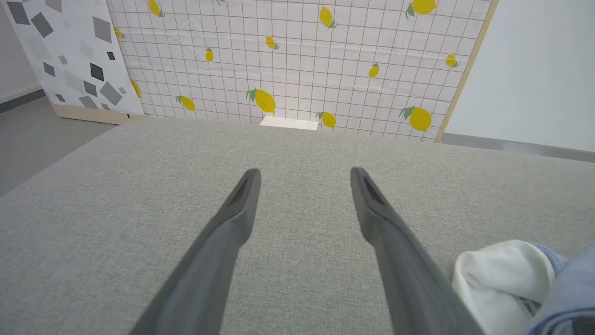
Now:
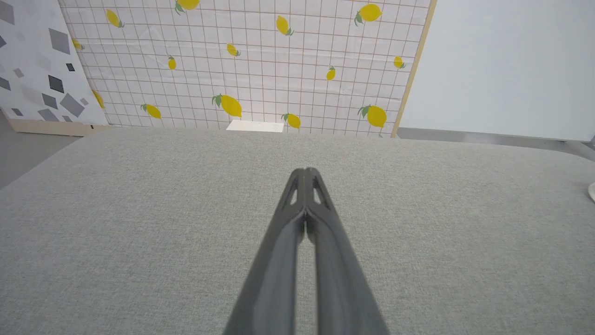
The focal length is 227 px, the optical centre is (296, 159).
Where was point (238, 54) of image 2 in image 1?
[276, 47]
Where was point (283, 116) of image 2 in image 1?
[318, 114]
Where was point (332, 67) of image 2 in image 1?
[375, 63]
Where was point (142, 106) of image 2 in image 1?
[177, 97]
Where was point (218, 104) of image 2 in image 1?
[252, 99]
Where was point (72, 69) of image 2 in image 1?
[113, 57]
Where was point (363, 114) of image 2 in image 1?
[405, 116]
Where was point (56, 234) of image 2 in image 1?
[84, 235]
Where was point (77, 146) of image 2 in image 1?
[114, 134]
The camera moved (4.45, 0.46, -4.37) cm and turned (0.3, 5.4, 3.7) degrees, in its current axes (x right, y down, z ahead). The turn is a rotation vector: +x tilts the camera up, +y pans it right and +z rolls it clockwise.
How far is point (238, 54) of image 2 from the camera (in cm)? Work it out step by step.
Same point in image 1: (276, 47)
Lens distortion: small
Corrected for the turn = (276, 47) rotated by (-0.3, -5.4, -3.7) degrees = (247, 49)
Parallax in x = 247 - 238 = 9 px, too small to triangulate
Estimated depth ~ 80.9 cm
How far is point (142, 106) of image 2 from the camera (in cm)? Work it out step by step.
Same point in image 1: (177, 97)
Lens distortion: small
Corrected for the turn = (177, 97) rotated by (-0.3, -5.4, -3.7) degrees = (144, 104)
Parallax in x = 144 - 142 = 2 px, too small to triangulate
Estimated depth ~ 94.8 cm
